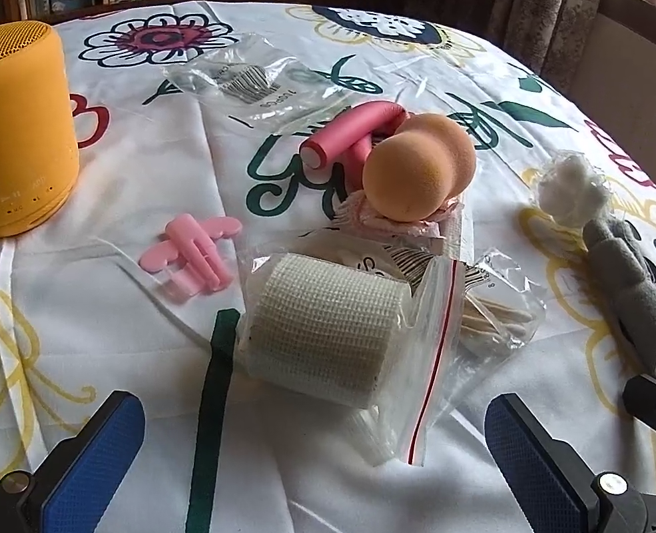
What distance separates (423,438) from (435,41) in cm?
43.9

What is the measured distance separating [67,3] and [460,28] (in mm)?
1467

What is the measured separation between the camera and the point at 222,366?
12.6 cm

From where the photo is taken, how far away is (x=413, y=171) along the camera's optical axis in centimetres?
14.2

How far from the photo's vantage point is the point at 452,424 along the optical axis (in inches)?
4.90

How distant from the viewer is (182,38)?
31.5 centimetres

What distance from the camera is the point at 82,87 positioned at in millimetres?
235

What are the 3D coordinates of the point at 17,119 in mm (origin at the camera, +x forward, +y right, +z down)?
(112, -114, -55)

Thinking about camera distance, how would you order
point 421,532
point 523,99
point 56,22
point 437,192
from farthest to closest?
point 56,22 > point 523,99 > point 437,192 > point 421,532

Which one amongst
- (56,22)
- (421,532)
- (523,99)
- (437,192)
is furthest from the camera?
(56,22)

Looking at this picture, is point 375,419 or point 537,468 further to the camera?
point 375,419

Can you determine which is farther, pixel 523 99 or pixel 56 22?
pixel 56 22

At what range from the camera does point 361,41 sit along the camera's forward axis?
35.9 centimetres

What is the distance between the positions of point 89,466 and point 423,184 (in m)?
0.135

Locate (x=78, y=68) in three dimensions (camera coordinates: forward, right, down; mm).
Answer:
(258, -200, -162)

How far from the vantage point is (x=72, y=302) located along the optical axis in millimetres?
130

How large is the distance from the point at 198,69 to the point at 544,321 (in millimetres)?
245

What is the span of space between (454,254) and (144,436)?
0.123 m

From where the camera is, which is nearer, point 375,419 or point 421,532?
point 421,532

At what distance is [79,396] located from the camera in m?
0.108

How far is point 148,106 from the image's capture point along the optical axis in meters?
0.222

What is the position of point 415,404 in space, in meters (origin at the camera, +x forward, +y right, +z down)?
(0.107, 0.024, 0.038)
